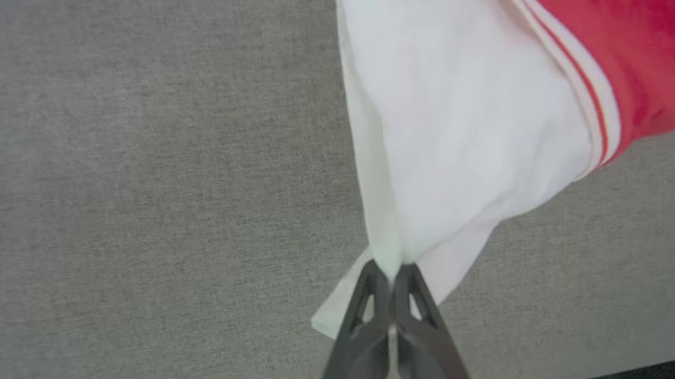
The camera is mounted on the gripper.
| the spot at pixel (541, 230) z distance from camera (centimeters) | 17.6 |
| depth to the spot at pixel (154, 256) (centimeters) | 17.4 |
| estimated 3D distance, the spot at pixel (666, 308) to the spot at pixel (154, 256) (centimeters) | 25.5 |
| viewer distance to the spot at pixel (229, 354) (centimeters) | 18.1 |
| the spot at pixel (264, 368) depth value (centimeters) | 18.3 |
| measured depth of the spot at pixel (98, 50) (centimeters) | 16.8 |
